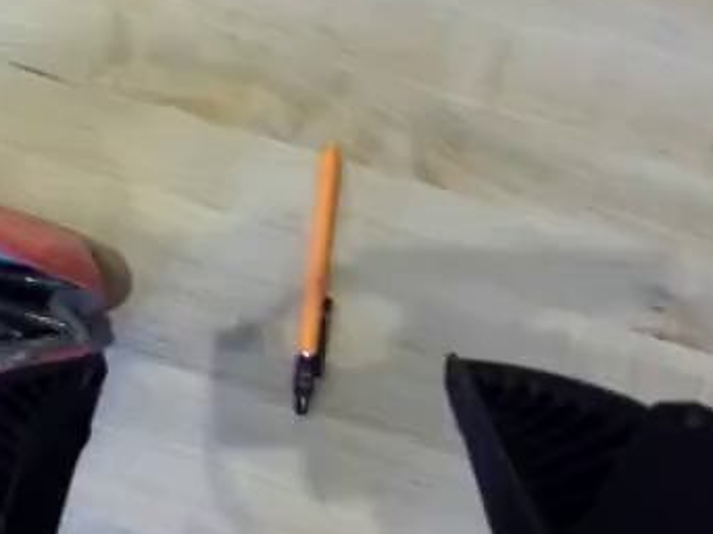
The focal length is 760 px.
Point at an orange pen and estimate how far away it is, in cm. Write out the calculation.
Location: (315, 305)
Edges: (304, 414), (336, 145)
Size in the image = sqrt((336 - 304)**2 + (414 - 145)**2) = 271 px
True size ~ 14.6 cm
Distance from the camera = focal length * true size / size in the image = 760 * 14.6 / 271 = 40.9 cm
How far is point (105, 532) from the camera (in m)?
0.424
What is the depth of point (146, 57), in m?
0.421
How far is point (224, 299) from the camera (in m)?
0.419
